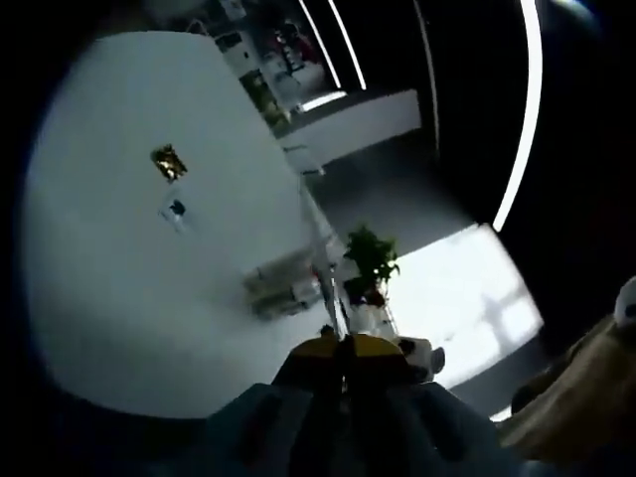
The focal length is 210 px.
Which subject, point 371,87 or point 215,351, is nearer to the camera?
point 215,351

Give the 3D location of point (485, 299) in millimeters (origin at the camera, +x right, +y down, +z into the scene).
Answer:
(1772, 667, 2033)

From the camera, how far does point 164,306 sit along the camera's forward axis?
169 millimetres

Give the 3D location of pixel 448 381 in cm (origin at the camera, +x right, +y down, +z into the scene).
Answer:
(121.4, 151.0, 172.9)

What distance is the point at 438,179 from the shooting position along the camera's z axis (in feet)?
9.904

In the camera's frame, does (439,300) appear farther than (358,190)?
No

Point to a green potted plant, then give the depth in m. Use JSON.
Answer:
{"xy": [371, 263], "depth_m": 1.106}

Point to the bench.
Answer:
(119, 297)

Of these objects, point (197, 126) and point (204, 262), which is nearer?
point (204, 262)

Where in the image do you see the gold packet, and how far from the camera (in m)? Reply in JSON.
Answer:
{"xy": [169, 161], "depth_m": 0.237}

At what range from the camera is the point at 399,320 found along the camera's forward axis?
7.599 ft

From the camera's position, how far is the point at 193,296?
0.723ft

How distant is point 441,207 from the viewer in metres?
2.805

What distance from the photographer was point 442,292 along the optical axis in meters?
2.290

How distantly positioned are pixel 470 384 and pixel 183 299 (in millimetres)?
2611

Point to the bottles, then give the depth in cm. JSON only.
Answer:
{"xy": [283, 288], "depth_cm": 34.3}

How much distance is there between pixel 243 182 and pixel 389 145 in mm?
3697

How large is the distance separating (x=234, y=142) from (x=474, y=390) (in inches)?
110.71

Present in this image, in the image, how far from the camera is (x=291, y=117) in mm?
2599

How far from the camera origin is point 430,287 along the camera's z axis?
7.786 ft

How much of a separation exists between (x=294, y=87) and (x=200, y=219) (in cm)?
304.6
